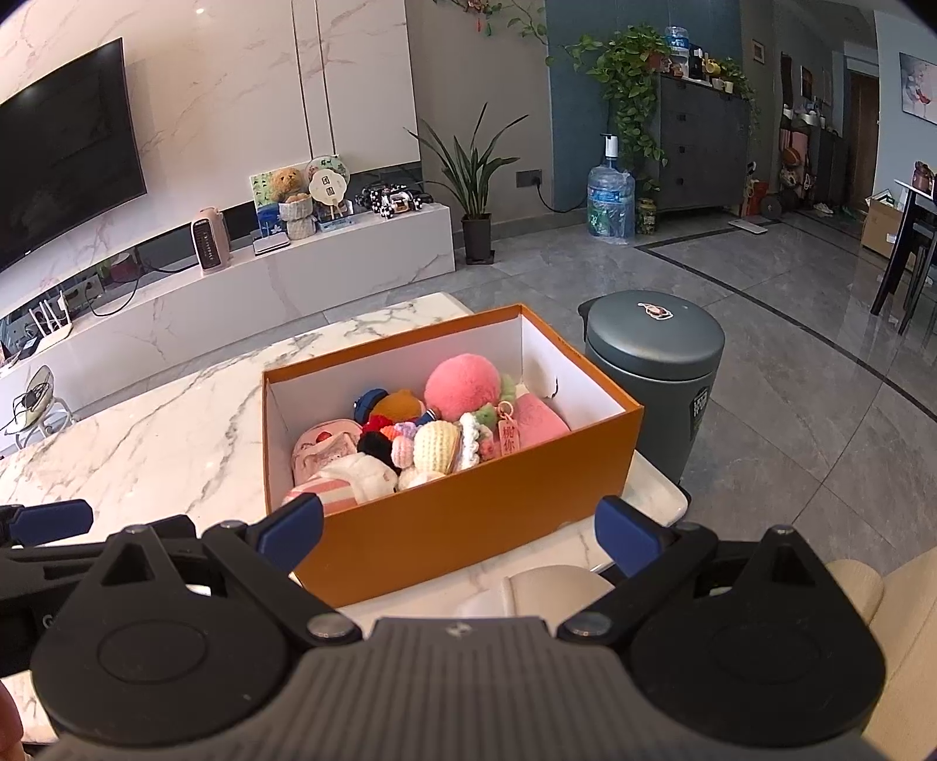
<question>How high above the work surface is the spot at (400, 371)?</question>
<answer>0.074m.</answer>
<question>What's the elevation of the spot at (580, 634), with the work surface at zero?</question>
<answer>0.272m.</answer>
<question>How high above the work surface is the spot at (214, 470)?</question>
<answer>0.000m.</answer>
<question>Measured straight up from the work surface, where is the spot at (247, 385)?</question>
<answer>0.000m.</answer>
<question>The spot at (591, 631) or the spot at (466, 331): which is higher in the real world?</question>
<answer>The spot at (591, 631).</answer>
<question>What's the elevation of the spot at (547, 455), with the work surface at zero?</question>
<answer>0.106m.</answer>
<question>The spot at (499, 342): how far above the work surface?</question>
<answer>0.076m.</answer>
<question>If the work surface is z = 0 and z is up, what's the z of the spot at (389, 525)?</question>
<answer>0.091m.</answer>
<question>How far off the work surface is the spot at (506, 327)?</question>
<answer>0.093m.</answer>
